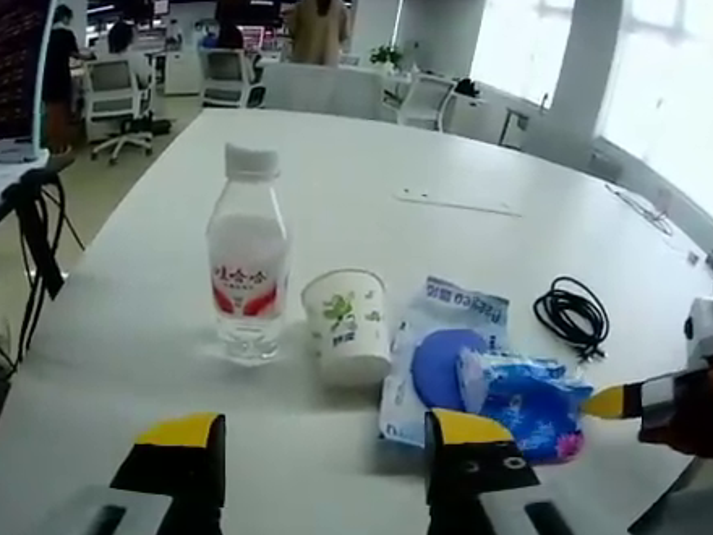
<question>If you stretched a string from the flat blue-and-white pouch @ (433, 354) straight to the white table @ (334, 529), how long would it be?
A) 0.171 m
B) 0.089 m</question>
<answer>A</answer>
<question>How far should the jaws open to grab the red label?
A) 0.023 m
B) 0.088 m
C) 0.045 m</question>
<answer>C</answer>
<question>In this picture, how far from the camera is the flat blue-and-white pouch?
A) 0.285 m
B) 0.591 m</question>
<answer>A</answer>
<question>Give me the range from the camera to the red label.
A) 0.053 m
B) 0.135 m
C) 0.214 m
D) 0.085 m</question>
<answer>C</answer>
